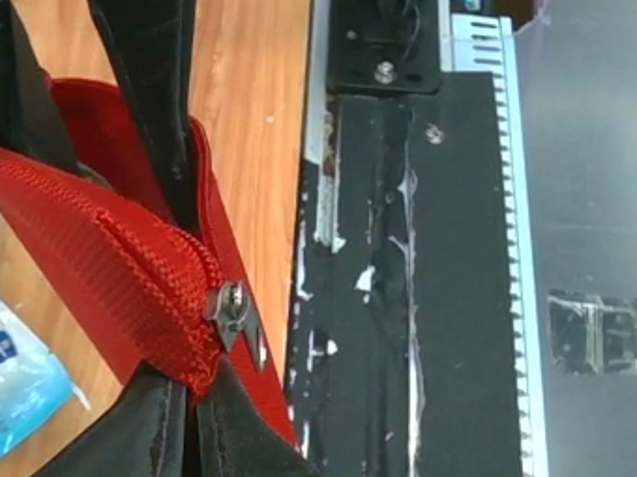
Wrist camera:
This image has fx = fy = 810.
Which sits further from the lens, the spot at pixel x=180, y=431 or the spot at pixel x=347, y=287? Answer in a sentence.
In terms of distance to the camera, between the spot at pixel x=347, y=287 and the spot at pixel x=180, y=431 the larger belongs to the spot at pixel x=347, y=287.
How far away does the spot at pixel x=44, y=92 sit from the point where this was shot? Answer in a sentence.
In camera coordinates, the spot at pixel x=44, y=92 has a depth of 0.180 metres.
the depth at the spot at pixel x=238, y=311? Answer in a sentence.
By my estimate, the spot at pixel x=238, y=311 is 0.117 metres from the camera.
How far do you reckon the spot at pixel x=238, y=311 is from the spot at pixel x=302, y=184? Answer in a sentence.
Taking depth into account, the spot at pixel x=238, y=311 and the spot at pixel x=302, y=184 are 0.368 metres apart.
